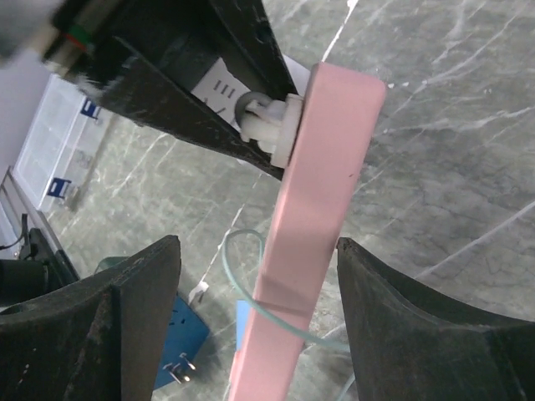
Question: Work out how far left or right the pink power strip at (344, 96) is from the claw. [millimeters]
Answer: 33 right

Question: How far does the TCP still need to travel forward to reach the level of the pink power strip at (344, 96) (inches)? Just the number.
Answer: 1.3

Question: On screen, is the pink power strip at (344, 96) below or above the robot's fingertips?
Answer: above

